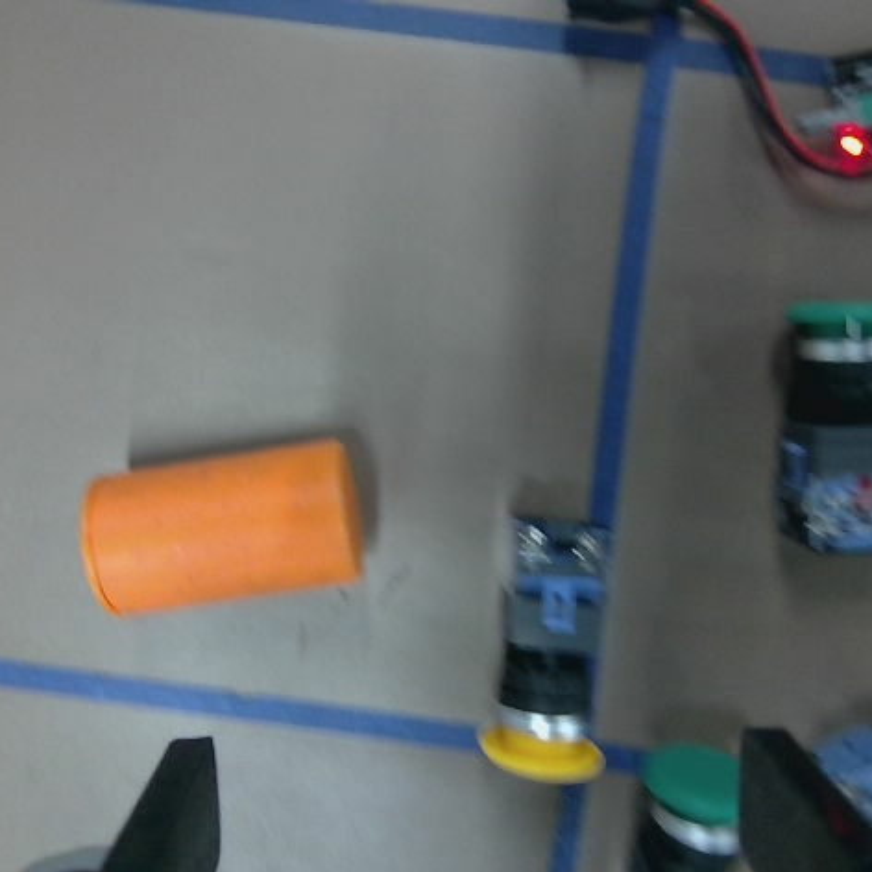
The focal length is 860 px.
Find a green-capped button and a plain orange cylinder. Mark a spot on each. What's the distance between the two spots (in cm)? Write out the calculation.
Green-capped button: at (691, 780), depth ≈ 27.3 cm
Plain orange cylinder: at (265, 521), depth ≈ 25.7 cm
Offset across the image ≈ 15.8 cm
Depth offset = 27.3 - 25.7 = 1.6 cm
Straight-line distance = sqrt(offset across the image^2 + depth offset^2) = sqrt(15.8^2 + 1.6^2) = 15.9 cm
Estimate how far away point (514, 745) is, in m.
0.270
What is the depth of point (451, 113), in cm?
29.0
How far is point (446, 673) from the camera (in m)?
0.304
